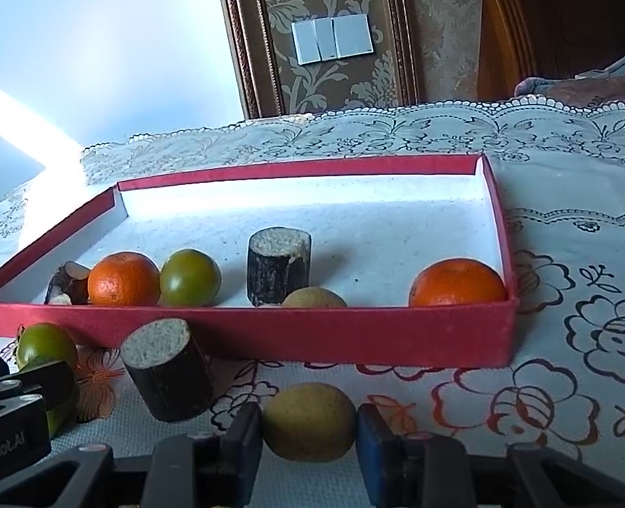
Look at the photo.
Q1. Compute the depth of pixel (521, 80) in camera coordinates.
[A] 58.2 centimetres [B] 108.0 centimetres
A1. B

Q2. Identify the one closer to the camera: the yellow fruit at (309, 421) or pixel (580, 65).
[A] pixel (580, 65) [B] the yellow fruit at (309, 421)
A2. B

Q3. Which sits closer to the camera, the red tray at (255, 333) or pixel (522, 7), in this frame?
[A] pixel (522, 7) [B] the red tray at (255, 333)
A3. B

